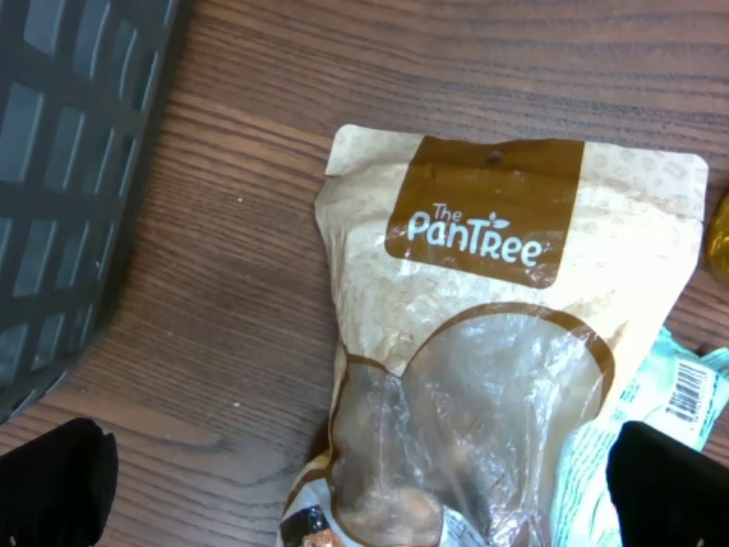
what is distance of the barcode at (x=685, y=386) to the camera
Roughly is fine.
Answer: 22 cm
Sideways adjustment for the barcode at (x=685, y=386)? Roughly is fine.
Answer: right by 15 cm
